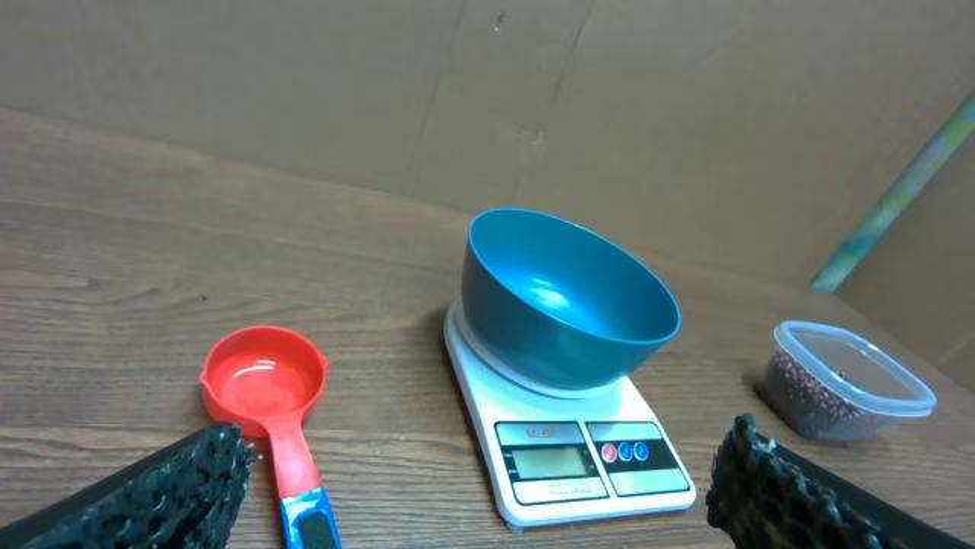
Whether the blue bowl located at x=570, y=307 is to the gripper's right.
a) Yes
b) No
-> a) Yes
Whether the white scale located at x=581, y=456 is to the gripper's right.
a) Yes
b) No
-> a) Yes
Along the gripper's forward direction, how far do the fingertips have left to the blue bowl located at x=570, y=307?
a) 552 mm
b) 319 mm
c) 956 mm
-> b) 319 mm
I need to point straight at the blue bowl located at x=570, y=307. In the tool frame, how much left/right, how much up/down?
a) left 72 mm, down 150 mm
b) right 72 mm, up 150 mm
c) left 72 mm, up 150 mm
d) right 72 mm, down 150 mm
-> d) right 72 mm, down 150 mm
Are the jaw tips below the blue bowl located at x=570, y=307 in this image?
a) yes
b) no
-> a) yes
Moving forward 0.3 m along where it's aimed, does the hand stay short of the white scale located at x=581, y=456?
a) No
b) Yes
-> a) No
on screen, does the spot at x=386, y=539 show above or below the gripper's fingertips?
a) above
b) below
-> b) below
